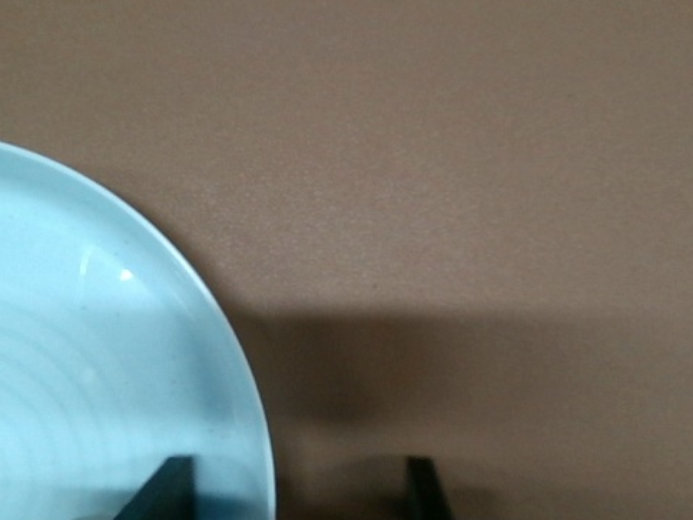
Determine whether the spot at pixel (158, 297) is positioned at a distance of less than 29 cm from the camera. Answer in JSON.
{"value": true}
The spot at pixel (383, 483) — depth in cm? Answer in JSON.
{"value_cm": 15.0}
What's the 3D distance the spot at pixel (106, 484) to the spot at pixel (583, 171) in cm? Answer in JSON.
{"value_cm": 15.8}
